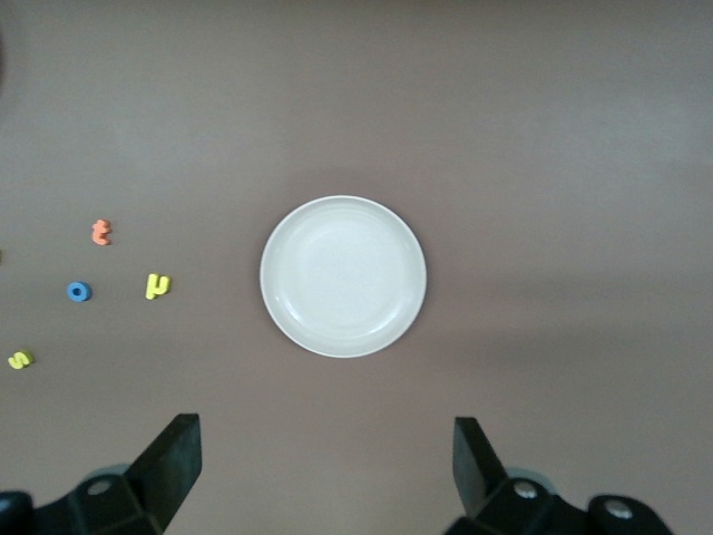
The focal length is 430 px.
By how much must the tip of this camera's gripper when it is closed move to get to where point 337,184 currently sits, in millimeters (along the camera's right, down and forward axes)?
(-16, -162, 360)

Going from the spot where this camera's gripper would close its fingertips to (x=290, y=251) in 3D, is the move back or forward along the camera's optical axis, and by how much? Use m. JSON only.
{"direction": "forward", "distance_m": 0.365}

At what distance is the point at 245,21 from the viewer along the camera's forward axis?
49.5cm

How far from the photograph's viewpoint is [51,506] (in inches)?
4.24

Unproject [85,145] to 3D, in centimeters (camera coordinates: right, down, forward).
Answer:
(-33.4, -15.1, 52.0)

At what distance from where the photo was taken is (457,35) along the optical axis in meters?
0.494

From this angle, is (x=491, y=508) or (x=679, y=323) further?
(x=679, y=323)

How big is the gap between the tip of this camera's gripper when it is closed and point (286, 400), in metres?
0.430

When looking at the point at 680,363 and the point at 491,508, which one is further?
the point at 680,363

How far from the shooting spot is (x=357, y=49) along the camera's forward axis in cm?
49.8

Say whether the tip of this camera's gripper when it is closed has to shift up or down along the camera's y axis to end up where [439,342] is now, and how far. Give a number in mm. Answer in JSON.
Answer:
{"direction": "down", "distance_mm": 34}

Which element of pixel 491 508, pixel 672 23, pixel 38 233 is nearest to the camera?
pixel 491 508

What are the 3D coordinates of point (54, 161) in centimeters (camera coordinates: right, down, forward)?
(-37.5, -13.3, 52.4)

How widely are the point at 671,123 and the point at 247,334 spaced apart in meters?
0.576

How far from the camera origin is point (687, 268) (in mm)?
532

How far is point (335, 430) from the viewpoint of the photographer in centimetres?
57.4

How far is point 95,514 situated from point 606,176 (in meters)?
0.576

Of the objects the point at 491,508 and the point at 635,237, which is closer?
the point at 491,508

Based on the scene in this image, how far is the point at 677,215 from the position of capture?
0.522 meters

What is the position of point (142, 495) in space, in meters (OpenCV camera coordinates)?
(-0.057, 0.060, 0.112)

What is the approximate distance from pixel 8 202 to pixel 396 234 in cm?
48.4

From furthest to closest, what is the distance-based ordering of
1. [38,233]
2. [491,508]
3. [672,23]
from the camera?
[38,233] → [672,23] → [491,508]

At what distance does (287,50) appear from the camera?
49.9 centimetres

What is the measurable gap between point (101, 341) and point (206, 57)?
1.257 ft

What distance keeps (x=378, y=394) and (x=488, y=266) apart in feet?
0.710

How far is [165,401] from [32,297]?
21.7 cm

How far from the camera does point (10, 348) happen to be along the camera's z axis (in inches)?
22.22
